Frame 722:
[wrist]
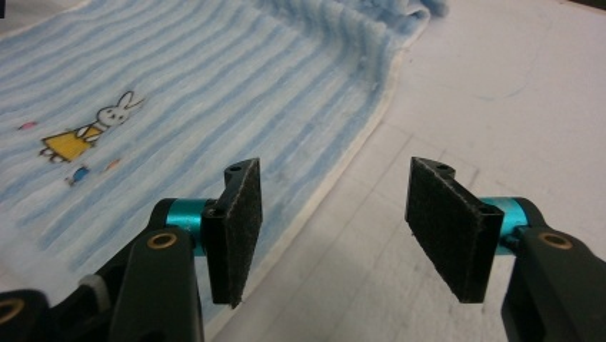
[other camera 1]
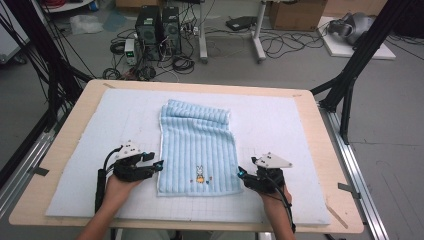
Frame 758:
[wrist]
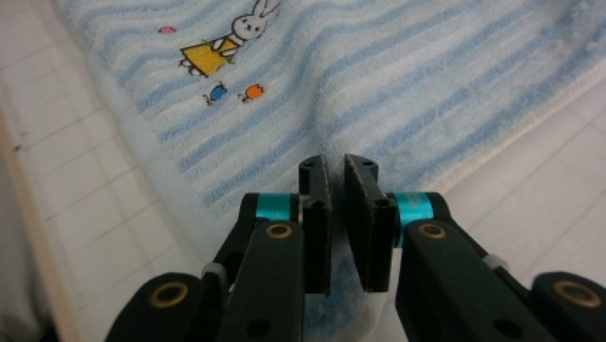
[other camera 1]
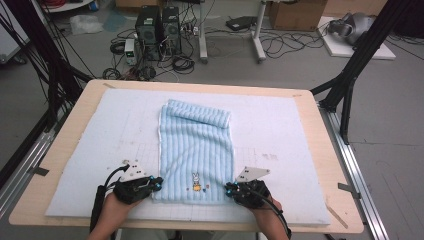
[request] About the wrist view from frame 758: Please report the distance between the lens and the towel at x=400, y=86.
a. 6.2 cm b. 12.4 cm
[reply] b.
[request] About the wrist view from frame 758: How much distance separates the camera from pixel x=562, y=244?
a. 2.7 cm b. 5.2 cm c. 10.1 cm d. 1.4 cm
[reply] c.
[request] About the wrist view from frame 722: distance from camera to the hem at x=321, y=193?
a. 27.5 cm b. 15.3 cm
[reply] b.
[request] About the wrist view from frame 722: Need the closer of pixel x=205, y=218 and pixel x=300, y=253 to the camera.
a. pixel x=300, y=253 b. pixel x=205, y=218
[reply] b.
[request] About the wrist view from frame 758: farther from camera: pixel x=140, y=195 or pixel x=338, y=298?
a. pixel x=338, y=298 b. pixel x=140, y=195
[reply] b.
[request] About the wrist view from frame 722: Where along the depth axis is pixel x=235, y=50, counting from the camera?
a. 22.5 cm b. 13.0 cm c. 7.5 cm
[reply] a.
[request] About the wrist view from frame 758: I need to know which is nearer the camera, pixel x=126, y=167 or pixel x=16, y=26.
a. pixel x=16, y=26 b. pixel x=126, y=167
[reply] b.
